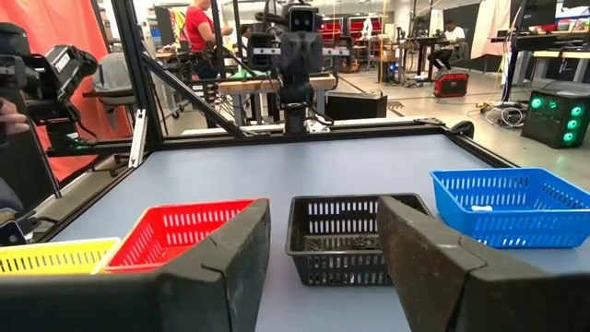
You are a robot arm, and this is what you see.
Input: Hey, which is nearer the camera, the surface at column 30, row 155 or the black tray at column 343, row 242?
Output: black tray at column 343, row 242
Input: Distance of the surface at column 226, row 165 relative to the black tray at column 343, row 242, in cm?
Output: 34.7
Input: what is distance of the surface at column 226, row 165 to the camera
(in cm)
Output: 63.4
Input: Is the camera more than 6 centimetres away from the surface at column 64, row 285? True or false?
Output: false
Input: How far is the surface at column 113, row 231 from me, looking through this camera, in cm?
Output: 42.3
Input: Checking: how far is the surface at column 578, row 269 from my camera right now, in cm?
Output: 30.5
